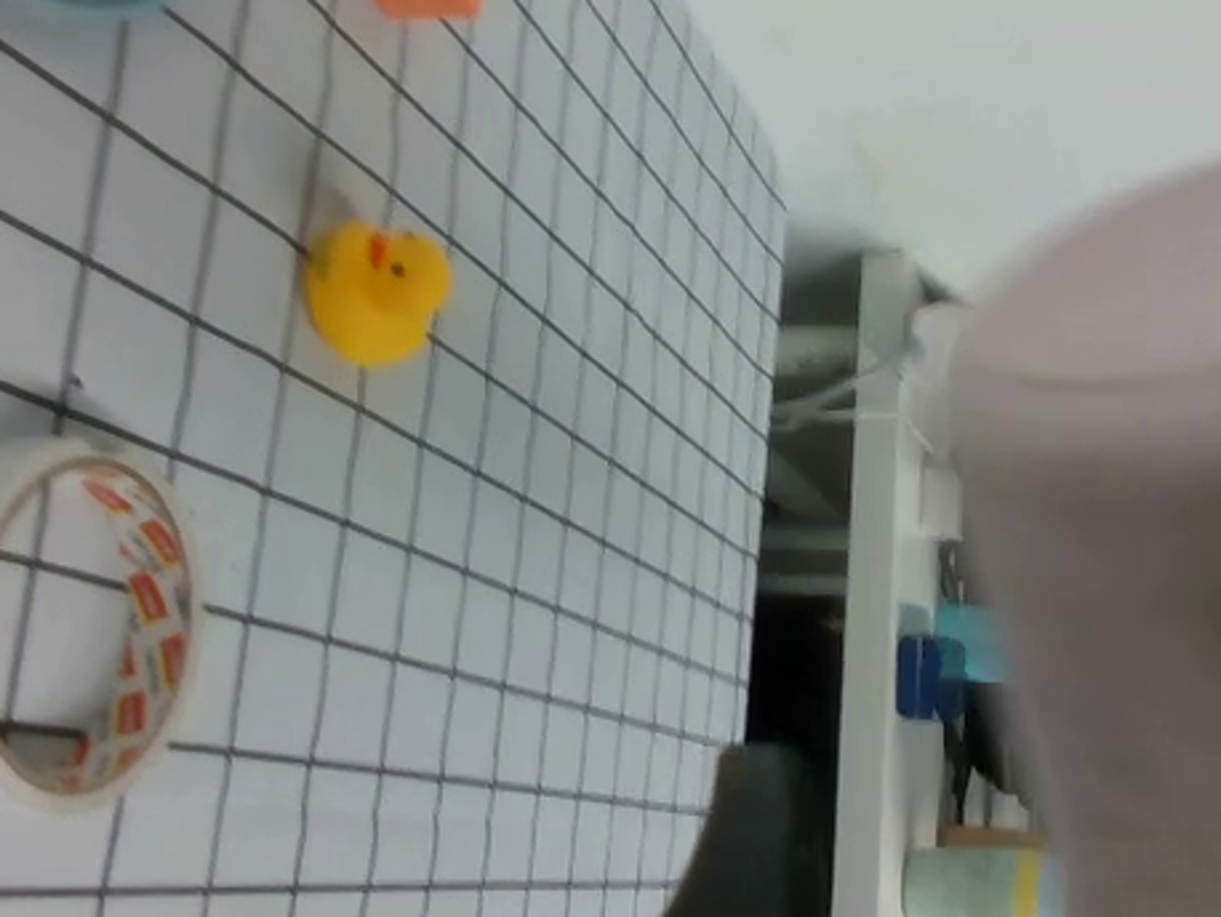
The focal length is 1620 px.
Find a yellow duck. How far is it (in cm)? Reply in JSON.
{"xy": [377, 289], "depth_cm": 51.5}
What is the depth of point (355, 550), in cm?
55.1
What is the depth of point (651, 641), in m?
0.825
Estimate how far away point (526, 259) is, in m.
0.683
